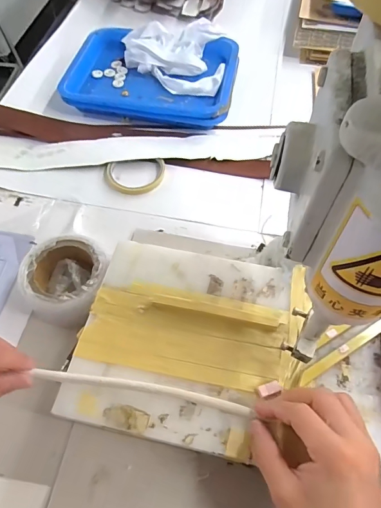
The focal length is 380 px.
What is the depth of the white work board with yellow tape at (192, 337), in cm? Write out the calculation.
Opposite edges: (89, 313), (303, 365)
Physical size ≈ 22.3 cm
Apparent size = √((303 - 89)² + (365 - 313)²) = 220 px
Distance from the camera = focal length × physical size / apparent size = 380 × 22.3 / 220 = 38.5 cm
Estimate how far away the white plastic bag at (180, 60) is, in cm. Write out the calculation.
Opposite edges: (125, 64), (225, 64)
Physical size ≈ 18.3 cm
Apparent size = 225 - 125 = 100 px
Distance from the camera = focal length × physical size / apparent size = 380 × 18.3 / 100 = 69.5 cm
